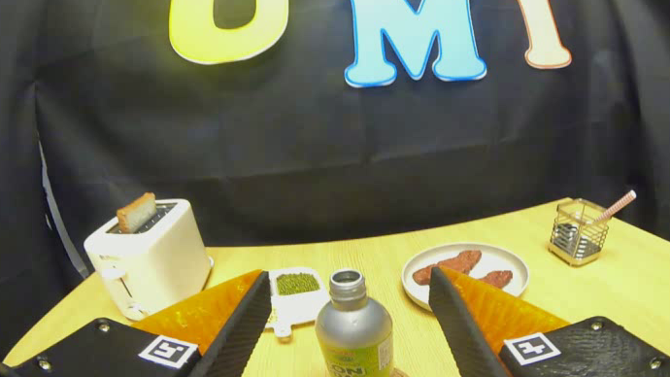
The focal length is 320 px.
**Question:** Give the depth of pixel <619, 180> relative to the camera. Use cm.
**Answer:** 71.8 centimeters

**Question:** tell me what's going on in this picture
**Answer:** a gripper with two orange-padded fingers is in front of a grey bottle on a light wooden table, with kitchen items and food around it and a black cloth with big colourful letters behind.

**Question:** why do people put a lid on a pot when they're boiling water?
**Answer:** the lid keeps the heat in, so the water boils faster.

**Question:** Depth reading at pixel <168, 196>, in cm?
**Answer:** 65.2 centimeters

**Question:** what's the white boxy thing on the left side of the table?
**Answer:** it's a toaster.

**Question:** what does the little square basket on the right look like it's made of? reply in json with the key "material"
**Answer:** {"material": "metal wire"}

**Question:** What depth would a depth sensor at the camera report for pixel <434, 340>, in cm?
**Answer:** 33.7 centimeters

**Question:** At what distance from the camera does the spot near <617, 206> appear, in cm?
**Answer:** 35.3 centimeters

